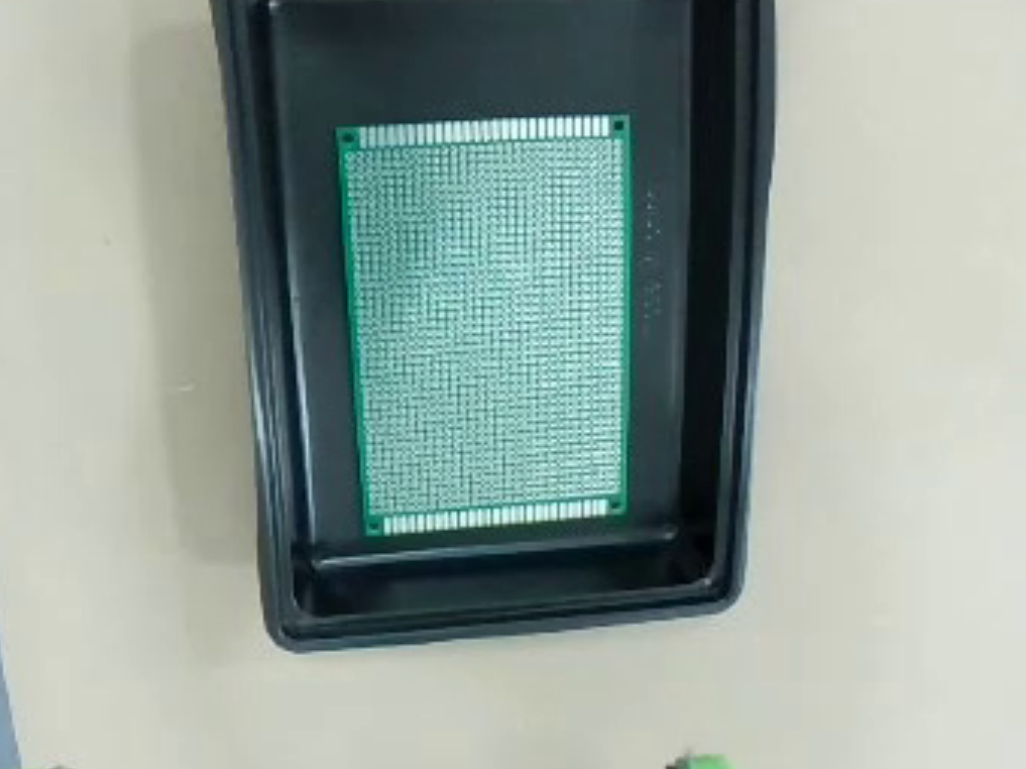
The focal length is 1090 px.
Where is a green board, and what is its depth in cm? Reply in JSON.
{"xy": [482, 225], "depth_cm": 29.0}
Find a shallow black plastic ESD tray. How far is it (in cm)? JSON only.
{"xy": [349, 28], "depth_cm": 26.7}
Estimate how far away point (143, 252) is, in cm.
29.0
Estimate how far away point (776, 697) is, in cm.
36.0
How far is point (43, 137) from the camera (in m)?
0.276
